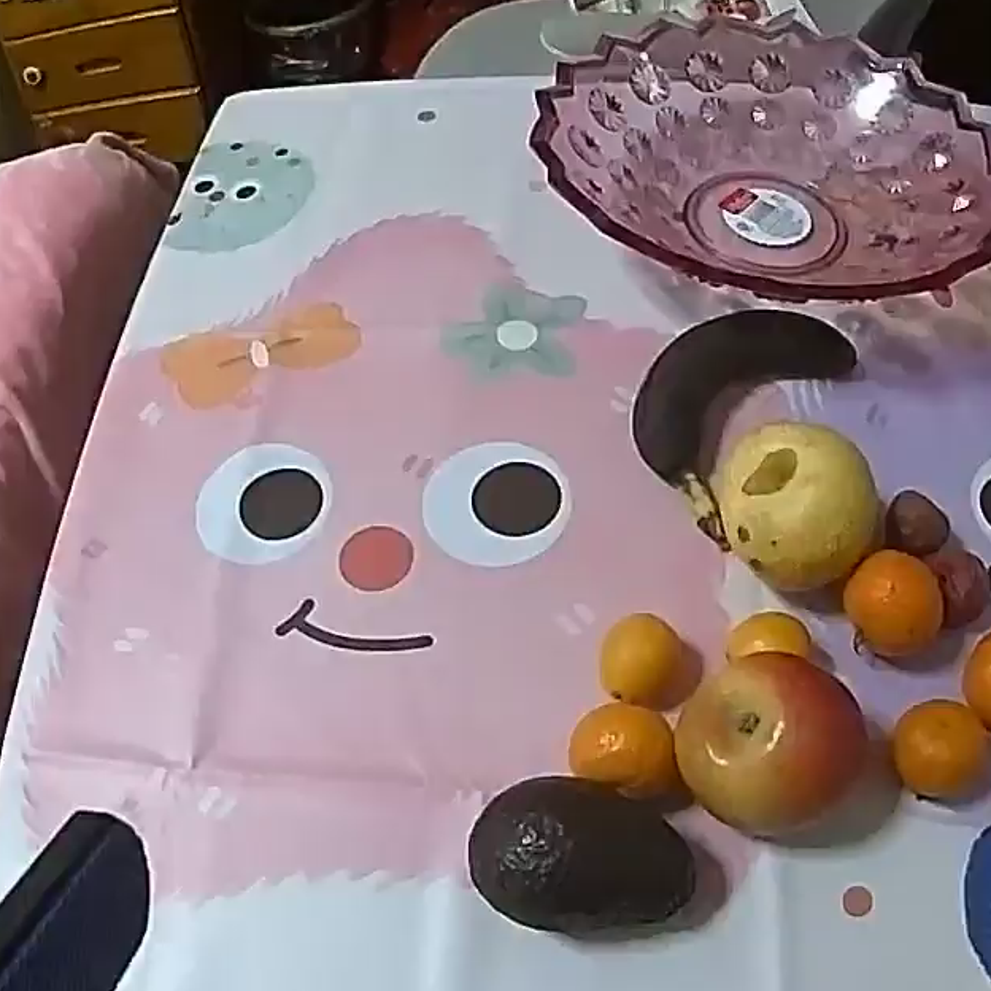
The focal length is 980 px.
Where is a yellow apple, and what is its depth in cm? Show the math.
Pixel: (799, 504)
Opposite edges: (764, 423), (832, 589)
Size in pixels = √((832 − 764)² + (589 − 423)²) = 179 px
True size ≈ 7.4 cm
Depth = focal length × true size ÷ size in pixels = 980 × 7.4 ÷ 179 = 40.5 cm
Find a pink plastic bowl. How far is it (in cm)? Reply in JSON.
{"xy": [775, 170], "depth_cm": 57.8}
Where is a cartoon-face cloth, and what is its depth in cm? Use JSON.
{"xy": [299, 583], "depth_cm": 43.1}
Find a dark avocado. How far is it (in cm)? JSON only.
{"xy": [580, 856], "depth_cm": 32.1}
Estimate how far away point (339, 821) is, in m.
0.374
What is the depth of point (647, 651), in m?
0.383
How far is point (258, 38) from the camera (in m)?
1.497
